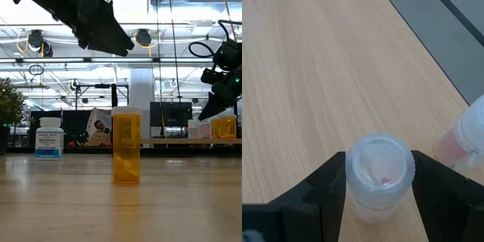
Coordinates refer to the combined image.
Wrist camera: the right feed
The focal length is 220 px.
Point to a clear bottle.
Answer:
(379, 176)

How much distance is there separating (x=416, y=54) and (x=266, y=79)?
0.471 feet

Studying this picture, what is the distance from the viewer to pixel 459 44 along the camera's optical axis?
58.64 inches

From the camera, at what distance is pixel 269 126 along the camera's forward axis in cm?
17.1

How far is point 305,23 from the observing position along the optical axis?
22.5cm

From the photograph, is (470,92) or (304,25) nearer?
(304,25)

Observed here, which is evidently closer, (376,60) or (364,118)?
(364,118)

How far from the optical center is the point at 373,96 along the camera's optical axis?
0.625 ft

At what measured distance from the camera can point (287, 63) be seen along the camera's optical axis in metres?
0.200

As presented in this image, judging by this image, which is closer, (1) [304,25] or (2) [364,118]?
(2) [364,118]

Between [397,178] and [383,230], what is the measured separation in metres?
0.068

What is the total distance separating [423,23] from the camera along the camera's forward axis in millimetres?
1564

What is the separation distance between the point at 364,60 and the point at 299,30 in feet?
0.246

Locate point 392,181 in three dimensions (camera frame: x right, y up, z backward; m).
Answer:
(0.013, -0.026, -0.094)

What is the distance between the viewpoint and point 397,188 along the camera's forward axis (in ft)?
0.308

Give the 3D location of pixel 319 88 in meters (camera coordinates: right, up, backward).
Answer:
(-0.038, 0.029, -0.190)

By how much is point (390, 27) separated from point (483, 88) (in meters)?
1.310

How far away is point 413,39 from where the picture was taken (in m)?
0.225
